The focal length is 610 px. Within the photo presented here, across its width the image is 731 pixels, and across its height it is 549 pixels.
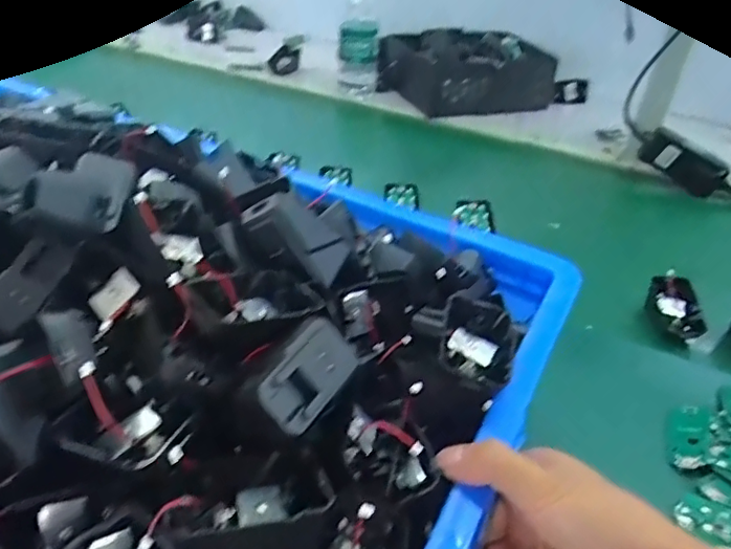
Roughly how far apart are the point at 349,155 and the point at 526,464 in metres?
0.95

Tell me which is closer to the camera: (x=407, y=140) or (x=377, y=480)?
(x=377, y=480)

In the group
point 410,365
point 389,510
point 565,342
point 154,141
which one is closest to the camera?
point 389,510

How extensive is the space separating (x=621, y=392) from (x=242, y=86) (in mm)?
900

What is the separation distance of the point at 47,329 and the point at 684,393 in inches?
24.12

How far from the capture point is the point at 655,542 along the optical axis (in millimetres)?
273

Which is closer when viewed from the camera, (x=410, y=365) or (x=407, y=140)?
(x=410, y=365)

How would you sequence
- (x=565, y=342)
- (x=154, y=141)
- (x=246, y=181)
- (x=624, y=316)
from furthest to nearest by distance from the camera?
(x=565, y=342), (x=624, y=316), (x=154, y=141), (x=246, y=181)

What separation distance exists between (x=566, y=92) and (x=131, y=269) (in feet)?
3.32

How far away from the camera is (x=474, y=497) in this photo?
307mm

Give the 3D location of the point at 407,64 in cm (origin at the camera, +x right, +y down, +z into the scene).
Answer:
(7.4, -36.8, 106.7)

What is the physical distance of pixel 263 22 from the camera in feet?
4.36

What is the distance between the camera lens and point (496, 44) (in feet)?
3.68

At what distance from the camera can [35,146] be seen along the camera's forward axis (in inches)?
16.93

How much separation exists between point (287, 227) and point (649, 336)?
1.460 ft

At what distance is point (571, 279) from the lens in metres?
0.45

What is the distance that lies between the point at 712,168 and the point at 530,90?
0.31m

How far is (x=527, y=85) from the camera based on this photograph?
103.3 centimetres

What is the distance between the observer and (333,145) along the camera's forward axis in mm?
1193

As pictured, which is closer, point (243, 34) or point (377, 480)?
point (377, 480)

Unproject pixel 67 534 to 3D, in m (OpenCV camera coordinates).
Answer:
(-0.136, 0.118, 0.277)

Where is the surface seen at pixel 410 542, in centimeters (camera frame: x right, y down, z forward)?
(2.2, 13.0, 29.7)

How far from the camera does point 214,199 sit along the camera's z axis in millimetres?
429
